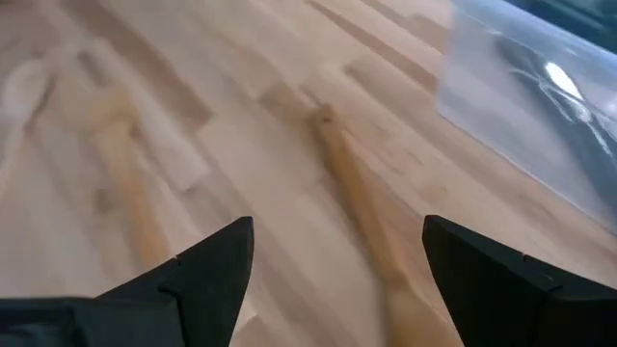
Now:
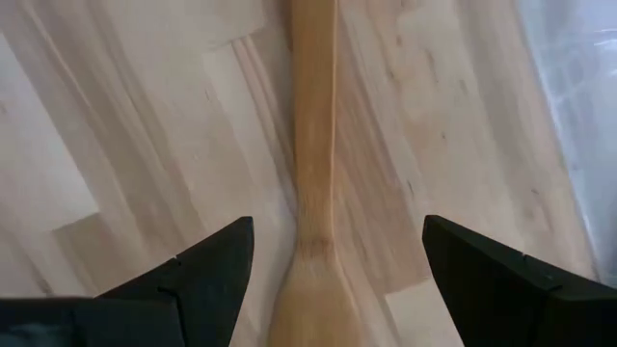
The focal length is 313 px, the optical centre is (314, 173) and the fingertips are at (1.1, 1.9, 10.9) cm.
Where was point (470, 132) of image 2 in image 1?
[457, 180]
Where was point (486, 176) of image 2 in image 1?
[482, 199]
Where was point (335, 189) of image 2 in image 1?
[392, 242]
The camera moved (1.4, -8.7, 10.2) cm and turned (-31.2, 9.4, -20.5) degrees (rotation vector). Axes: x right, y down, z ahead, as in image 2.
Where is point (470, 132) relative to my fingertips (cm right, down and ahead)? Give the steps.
Match in image 1: (457, 180)
Lens distortion: small
Without the rotation = (457, 180) rotated by (31.2, -9.4, 20.5) degrees = (429, 49)
Parallax in y = 49 - 132 = -83 px
Pixels from centre = 49 - 173 = -124 px
Depth = (focal length * move down - pixels from centre * move ahead) / parallax = (313 * (-8.7) - (-124) * 10.2) / (-83) = (-2723.1 - (-1264.8)) / (-83) = -1458.3 / (-83) = 17.6 cm
Right of the camera = (x - centre x) * depth / focal length = (470 - 314) * 17.6 / 313 = 8.8 cm
Down from the camera = (y - centre y) * depth / focal length = (132 - 173) * 17.6 / 313 = -2.3 cm
From the fingertips = (right, down, depth) - fingertips = (8.8, -2.3, 17.6) - (1.1, 1.9, 10.9) = (7.7, -4.2, 6.7) cm
Between the fingers? no
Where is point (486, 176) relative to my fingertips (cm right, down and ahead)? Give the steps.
Match in image 1: (482, 199)
Lens distortion: small
Without the rotation = (482, 199) rotated by (31.2, -9.4, 20.5) degrees = (440, 77)
Parallax in y = 77 - 176 = -99 px
Pixels from centre = 77 - 173 = -96 px
Depth = (focal length * move down - pixels from centre * move ahead) / parallax = (313 * (-8.7) - (-96) * 10.2) / (-99) = (-2723.1 - (-979.2)) / (-99) = -1743.9 / (-99) = 17.6 cm
Right of the camera = (x - centre x) * depth / focal length = (486 - 314) * 17.6 / 313 = 9.7 cm
Down from the camera = (y - centre y) * depth / focal length = (176 - 173) * 17.6 / 313 = 0.2 cm
From the fingertips = (right, down, depth) - fingertips = (9.7, 0.2, 17.6) - (1.1, 1.9, 10.9) = (8.6, -1.7, 6.7) cm
Between the fingers? no
